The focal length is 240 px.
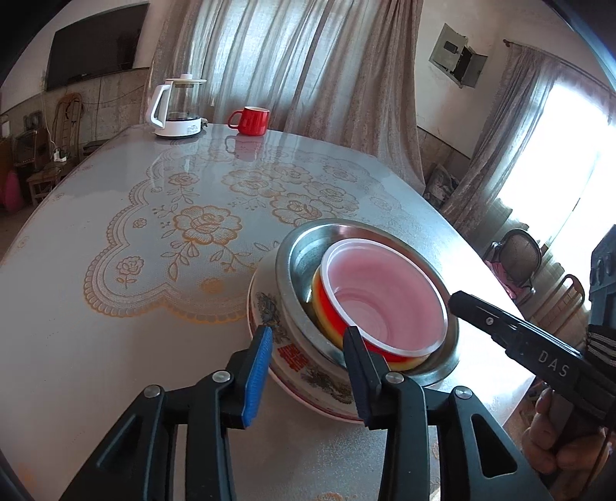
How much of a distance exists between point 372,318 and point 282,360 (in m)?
0.101

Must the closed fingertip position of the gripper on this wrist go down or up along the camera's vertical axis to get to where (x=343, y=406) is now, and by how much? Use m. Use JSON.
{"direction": "down", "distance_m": 0.054}

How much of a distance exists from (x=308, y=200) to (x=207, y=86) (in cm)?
161.6

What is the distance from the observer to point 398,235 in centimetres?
42.2

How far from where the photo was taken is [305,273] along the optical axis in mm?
198

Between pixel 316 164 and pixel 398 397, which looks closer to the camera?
pixel 398 397

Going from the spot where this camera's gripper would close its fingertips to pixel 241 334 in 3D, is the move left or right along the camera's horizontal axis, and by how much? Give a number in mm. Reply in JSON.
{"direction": "left", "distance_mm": 56}

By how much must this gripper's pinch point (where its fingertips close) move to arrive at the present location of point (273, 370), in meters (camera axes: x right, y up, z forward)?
(-0.022, -0.033, 0.019)

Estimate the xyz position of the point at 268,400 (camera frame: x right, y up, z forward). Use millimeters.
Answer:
(-29, -101, 161)

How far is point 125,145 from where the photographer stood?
0.403 metres

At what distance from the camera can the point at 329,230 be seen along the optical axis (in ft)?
0.734

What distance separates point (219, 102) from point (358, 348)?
1882mm

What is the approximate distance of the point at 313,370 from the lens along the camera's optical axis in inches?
6.06

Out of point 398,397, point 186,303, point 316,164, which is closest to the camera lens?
point 398,397

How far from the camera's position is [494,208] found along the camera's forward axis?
178.8cm

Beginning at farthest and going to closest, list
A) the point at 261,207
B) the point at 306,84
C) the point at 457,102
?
the point at 457,102 → the point at 306,84 → the point at 261,207

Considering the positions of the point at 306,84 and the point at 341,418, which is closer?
the point at 341,418

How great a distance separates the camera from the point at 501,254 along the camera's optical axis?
161.3 centimetres

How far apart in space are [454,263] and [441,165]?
8.324 ft

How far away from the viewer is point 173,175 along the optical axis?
349mm

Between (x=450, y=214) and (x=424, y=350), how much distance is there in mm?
2583

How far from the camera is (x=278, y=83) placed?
135.2 centimetres

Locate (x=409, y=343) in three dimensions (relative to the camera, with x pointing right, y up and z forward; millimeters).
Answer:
(88, -63, 181)

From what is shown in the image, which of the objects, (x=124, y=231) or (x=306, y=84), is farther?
(x=306, y=84)

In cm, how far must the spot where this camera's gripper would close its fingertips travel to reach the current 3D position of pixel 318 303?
3.2

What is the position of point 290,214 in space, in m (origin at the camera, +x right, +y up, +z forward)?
(-0.024, 0.083, 0.356)

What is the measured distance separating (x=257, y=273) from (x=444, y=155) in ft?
10.059
